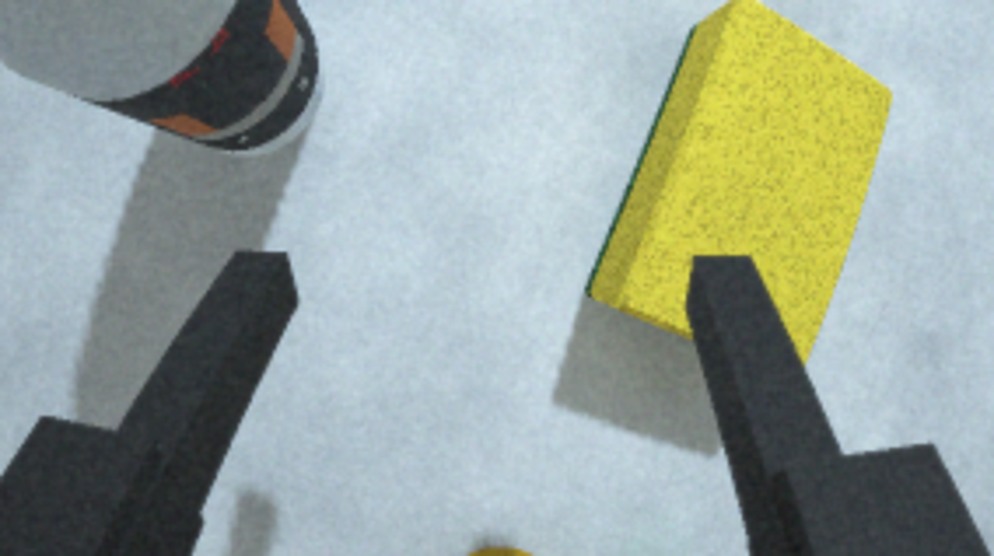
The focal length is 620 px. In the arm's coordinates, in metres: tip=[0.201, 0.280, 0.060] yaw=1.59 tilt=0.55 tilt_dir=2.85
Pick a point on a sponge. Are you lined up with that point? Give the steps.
Sponge: at (747, 173)
Going straight down, the gripper lands at: (459, 253)
Gap right in the picture: about 0.081 m
Gap up in the picture: about 0.025 m
Picture right, in the arm's axes = (cos(yaw), sin(yaw)) = (cos(1.59), sin(1.59)) = (-0.019, 1.000)
Picture up, in the arm's axes = (-sin(yaw), cos(yaw)) = (-1.000, -0.019)
Move = gap right * picture right + gap up * picture up = 0.081 * (-0.019, 1.000) + 0.025 * (-1.000, -0.019) = (-0.027, 0.081) m
New position = tip + move = (0.201, 0.280) + (-0.027, 0.081) = (0.174, 0.361) m
Length of the move = sqrt((-0.027)^2 + 0.081^2) = 0.085 m
Lined up (within 0.02 m)? 0.085 >= 0.02, so no
